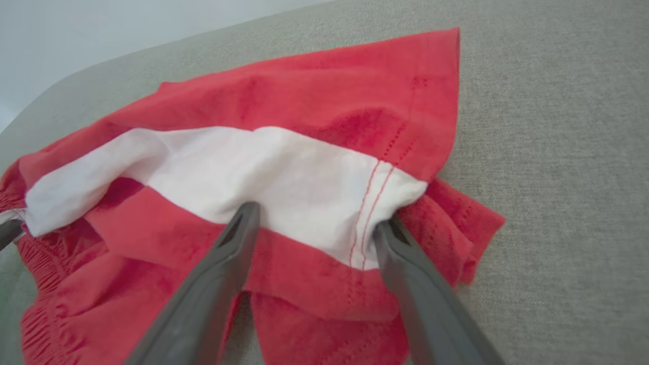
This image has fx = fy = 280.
### Find the distance between the hem at [409, 194] and the camera. Report lengths in inches.
3.9

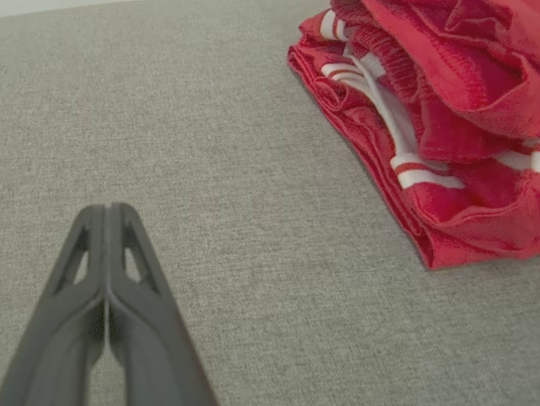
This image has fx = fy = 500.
### Find the distance between the red fabric garment at [527, 97] and the camera. Report lengths in inches.
7.0

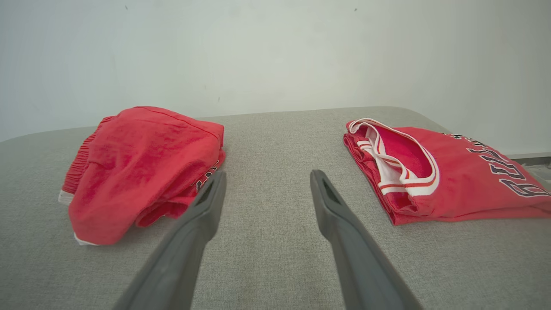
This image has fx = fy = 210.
### Find the distance between the point at [94, 254] and the camera. Report lengths in inches.
7.8

